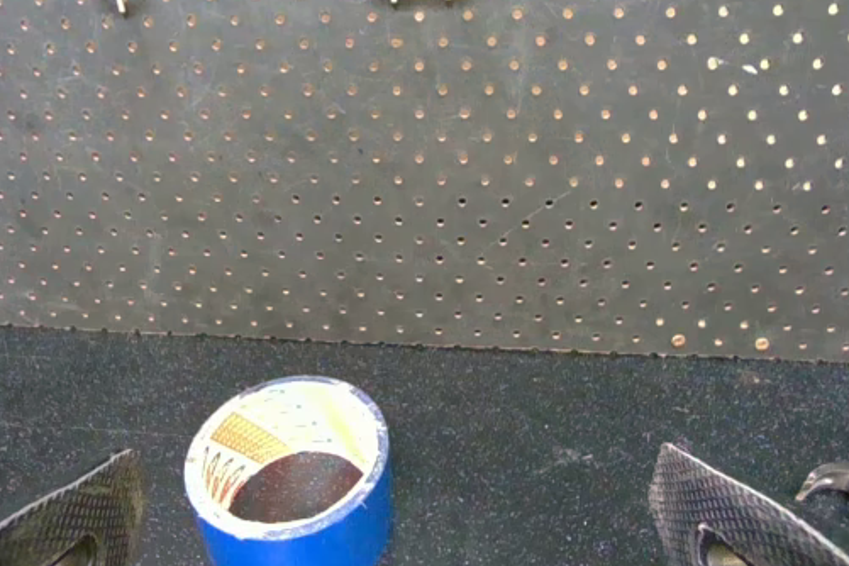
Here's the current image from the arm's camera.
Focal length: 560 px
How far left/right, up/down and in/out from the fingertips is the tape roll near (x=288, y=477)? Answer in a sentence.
Go 5.9 cm to the left, 15.0 cm down and 13.1 cm forward.
